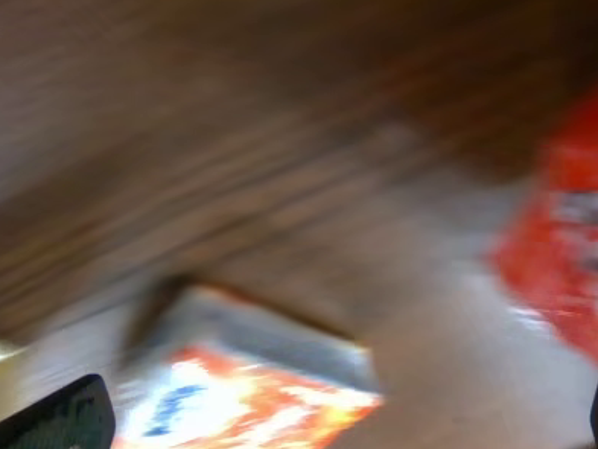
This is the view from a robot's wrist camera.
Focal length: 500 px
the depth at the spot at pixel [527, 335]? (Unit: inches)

Around 8.6 inches.

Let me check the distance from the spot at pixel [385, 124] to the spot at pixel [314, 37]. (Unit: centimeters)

The distance is about 3.2 centimeters.

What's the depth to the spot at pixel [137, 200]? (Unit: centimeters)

Maybe 13.2 centimeters.

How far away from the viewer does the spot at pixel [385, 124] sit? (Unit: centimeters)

It's about 13.5 centimeters away.

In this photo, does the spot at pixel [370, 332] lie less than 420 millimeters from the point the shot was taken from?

Yes

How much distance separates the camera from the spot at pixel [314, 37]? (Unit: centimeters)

The spot at pixel [314, 37] sits about 11.7 centimeters away.

